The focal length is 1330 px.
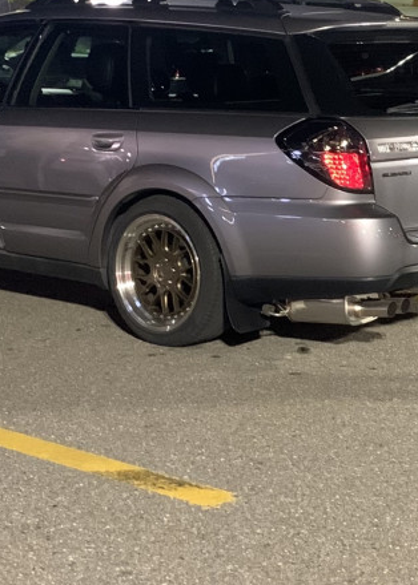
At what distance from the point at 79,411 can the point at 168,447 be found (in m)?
0.54

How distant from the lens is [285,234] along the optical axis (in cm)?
575

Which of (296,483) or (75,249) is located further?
(75,249)

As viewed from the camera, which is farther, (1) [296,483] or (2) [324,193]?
(2) [324,193]

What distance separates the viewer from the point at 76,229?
6456mm

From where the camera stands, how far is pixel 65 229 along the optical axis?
6501 millimetres

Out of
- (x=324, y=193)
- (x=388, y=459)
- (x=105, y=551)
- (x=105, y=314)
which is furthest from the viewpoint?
(x=105, y=314)

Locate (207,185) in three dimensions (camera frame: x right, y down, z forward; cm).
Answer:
(-1, -48, 591)

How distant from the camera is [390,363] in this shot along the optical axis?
19.6 ft

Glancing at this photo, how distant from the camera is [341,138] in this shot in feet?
18.5

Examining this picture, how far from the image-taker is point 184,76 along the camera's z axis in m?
6.27

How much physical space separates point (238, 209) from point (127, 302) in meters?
0.81

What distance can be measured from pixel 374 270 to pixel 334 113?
0.70m

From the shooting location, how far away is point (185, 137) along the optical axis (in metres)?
6.01

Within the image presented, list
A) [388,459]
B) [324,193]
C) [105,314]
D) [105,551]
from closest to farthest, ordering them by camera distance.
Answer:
[105,551] → [388,459] → [324,193] → [105,314]

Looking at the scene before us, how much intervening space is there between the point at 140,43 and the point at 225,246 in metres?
1.22

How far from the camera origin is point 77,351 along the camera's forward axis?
618 cm

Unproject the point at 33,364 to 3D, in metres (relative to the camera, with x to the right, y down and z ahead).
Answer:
(-0.78, 0.32, 5.95)

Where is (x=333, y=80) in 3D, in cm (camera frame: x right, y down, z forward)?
(55, -94, 583)

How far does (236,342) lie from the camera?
20.8 ft

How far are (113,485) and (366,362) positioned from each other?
5.89 ft

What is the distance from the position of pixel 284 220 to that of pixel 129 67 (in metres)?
1.25

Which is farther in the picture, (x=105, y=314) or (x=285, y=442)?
(x=105, y=314)
